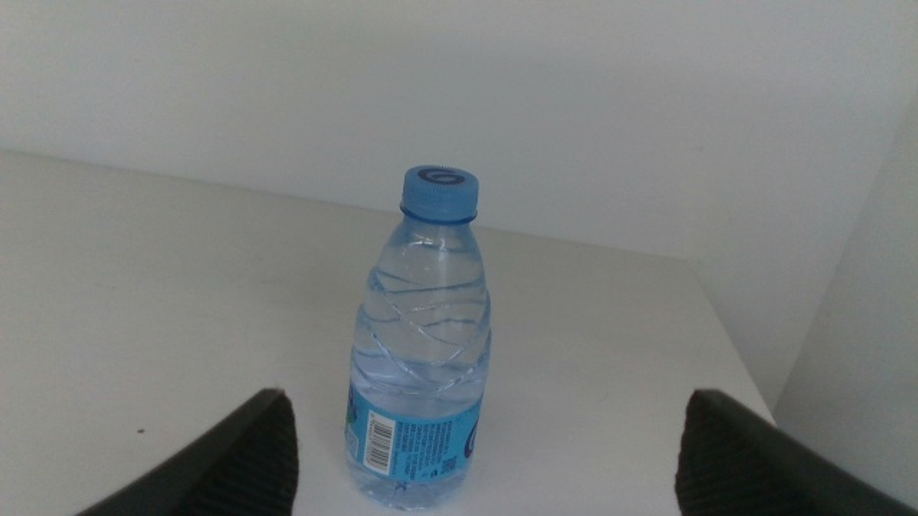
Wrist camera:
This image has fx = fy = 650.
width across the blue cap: 31 millimetres.
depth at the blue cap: 265 millimetres.
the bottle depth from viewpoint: 274 millimetres.
